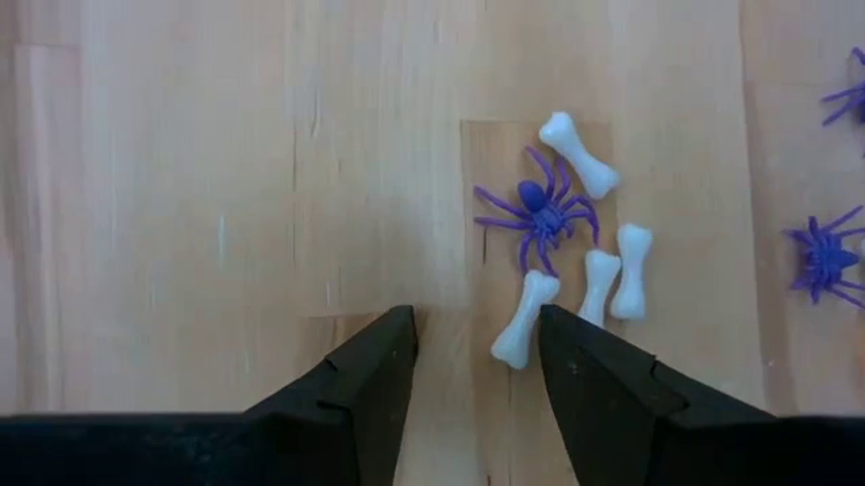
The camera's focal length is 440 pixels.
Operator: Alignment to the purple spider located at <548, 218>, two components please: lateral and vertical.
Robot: Lining up the fingers on the purple spider located at <548, 218> means moving them 19 mm to the right and 24 mm up.
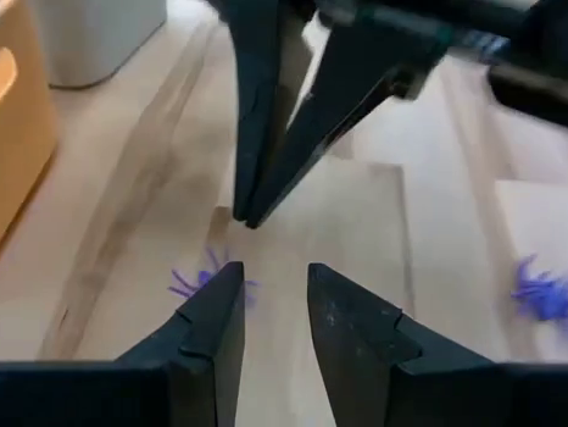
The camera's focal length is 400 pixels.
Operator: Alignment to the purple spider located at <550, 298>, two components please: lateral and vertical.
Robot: Lining up the fingers on the purple spider located at <550, 298> means moving them 110 mm to the right and 28 mm down.
